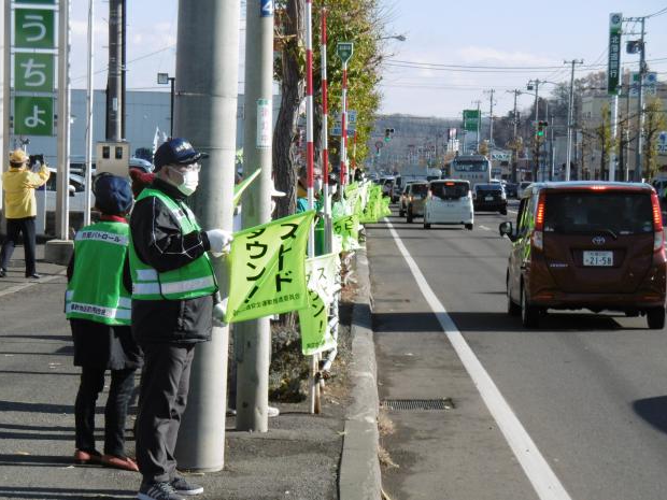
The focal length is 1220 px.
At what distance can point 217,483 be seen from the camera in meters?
6.56

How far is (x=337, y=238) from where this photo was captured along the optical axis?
43.0 ft

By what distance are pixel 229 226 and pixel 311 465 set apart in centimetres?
148

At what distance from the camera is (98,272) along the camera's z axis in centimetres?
700

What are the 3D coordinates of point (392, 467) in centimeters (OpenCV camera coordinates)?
(38, 141, 792)

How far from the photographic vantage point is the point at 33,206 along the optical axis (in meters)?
17.7

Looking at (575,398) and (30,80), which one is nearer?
(575,398)

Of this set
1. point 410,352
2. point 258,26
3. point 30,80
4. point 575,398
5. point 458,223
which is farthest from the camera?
point 458,223

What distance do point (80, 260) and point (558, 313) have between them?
10.7 metres

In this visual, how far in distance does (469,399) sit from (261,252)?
157 inches

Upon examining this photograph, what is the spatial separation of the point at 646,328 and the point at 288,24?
224 inches

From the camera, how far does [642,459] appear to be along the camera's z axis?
26.3ft

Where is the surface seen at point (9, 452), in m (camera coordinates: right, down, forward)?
(-1.93, 1.20, 7.24)

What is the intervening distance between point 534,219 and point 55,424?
26.6 feet

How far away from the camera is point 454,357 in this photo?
12.6 m

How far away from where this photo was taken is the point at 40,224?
81.1 ft

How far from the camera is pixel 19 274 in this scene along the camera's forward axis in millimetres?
18938

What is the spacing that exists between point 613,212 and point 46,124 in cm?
1090

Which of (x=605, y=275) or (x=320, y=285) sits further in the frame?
(x=605, y=275)

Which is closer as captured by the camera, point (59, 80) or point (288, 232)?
point (288, 232)

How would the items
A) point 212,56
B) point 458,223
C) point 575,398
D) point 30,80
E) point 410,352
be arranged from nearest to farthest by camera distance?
point 212,56, point 575,398, point 410,352, point 30,80, point 458,223

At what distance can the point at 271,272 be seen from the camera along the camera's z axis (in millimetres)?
6962

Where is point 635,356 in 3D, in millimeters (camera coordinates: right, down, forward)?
(3110, 1098, 12617)
